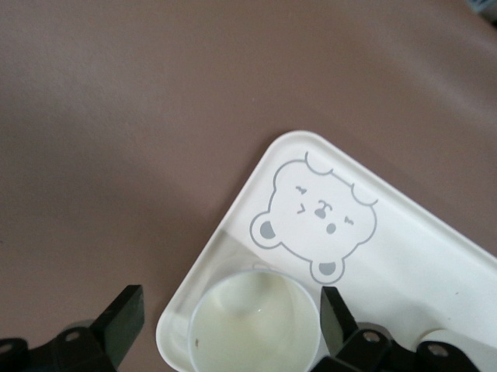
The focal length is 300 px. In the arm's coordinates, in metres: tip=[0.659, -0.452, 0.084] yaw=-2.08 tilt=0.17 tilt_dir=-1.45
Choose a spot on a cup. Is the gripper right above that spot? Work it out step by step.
Cup: at (254, 322)
Where the gripper would land: (226, 274)
Error right in the picture ≈ 0.022 m
Error up in the picture ≈ -0.043 m
Picture right, in the arm's axes = (cos(yaw), sin(yaw)) = (cos(-2.08), sin(-2.08)) = (-0.487, -0.873)
Picture up, in the arm's axes = (-sin(yaw), cos(yaw)) = (0.873, -0.487)
Move = error right × picture right + error up × picture up = 0.022 × (-0.487, -0.873) + (-0.043) × (0.873, -0.487) = (-0.048, 0.002) m
Goal = tip + move = (0.659, -0.452) + (-0.048, 0.002) = (0.611, -0.450) m
Distance to move = √((-0.048)² + 0.002²) = 0.048 m
Lined up (within 0.02 m)? 0.048 ≥ 0.02, so no
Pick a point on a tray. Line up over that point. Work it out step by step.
Tray: at (311, 212)
Where the gripper would land: (226, 274)
Error right in the picture ≈ 0.073 m
Error up in the picture ≈ 0.042 m
Picture right, in the arm's axes = (cos(yaw), sin(yaw)) = (cos(-2.08), sin(-2.08)) = (-0.487, -0.873)
Picture up, in the arm's axes = (-sin(yaw), cos(yaw)) = (0.873, -0.487)
Move = error right × picture right + error up × picture up = 0.073 × (-0.487, -0.873) + 0.042 × (0.873, -0.487) = (0.001, -0.084) m
Goal = tip + move = (0.659, -0.452) + (0.001, -0.084) = (0.660, -0.536) m
Distance to move = √(0.001² + (-0.084)²) = 0.084 m
Lined up before the move (within 0.02 m)? 0.084 ≥ 0.02, so no
